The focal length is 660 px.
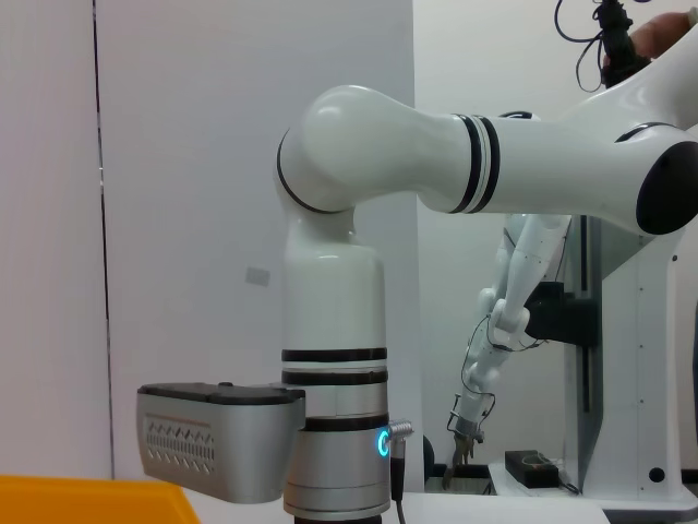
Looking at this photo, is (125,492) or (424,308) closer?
(125,492)

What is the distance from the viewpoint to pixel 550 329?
196.5 cm

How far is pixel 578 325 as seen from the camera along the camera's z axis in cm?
195.3

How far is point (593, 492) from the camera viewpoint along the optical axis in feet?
6.488

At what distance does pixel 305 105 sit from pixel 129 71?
22.8 cm

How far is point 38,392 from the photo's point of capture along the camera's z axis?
0.726 meters

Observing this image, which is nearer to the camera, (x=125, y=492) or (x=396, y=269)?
(x=125, y=492)

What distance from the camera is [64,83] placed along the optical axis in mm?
792

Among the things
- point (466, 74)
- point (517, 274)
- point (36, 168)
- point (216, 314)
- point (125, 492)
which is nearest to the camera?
point (125, 492)

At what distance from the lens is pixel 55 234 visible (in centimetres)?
76.3

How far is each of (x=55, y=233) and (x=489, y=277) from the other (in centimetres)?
203.1

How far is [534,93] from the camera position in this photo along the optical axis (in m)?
2.543

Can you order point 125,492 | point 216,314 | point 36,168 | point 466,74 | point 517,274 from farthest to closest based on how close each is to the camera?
point 466,74, point 517,274, point 216,314, point 36,168, point 125,492

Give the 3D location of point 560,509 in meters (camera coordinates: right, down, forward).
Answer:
(0.238, 0.267, 0.732)

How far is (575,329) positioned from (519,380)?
736mm

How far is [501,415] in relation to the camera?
265.6cm

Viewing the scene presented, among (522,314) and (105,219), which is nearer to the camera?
(105,219)

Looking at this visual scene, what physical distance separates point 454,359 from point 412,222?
189.3 cm

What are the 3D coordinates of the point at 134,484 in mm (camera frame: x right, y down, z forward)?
(-163, 173, 528)

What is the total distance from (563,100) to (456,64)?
426 millimetres

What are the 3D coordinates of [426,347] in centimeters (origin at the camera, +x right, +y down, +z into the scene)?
(34.0, 32.9, 264.2)

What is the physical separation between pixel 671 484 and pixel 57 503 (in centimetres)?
189.2

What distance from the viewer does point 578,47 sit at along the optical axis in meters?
2.500
